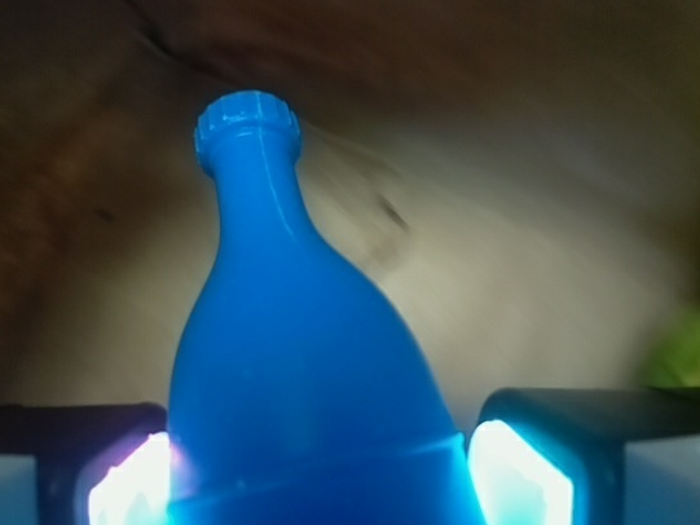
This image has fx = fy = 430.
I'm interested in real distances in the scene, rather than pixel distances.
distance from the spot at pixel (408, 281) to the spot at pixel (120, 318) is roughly 9.1 cm
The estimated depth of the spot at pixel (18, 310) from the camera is 12.6 cm.
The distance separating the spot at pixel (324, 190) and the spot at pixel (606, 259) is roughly 8.5 cm.
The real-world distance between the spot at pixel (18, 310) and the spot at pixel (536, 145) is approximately 16.7 cm.
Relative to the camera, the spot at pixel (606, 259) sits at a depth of 12.7 cm.
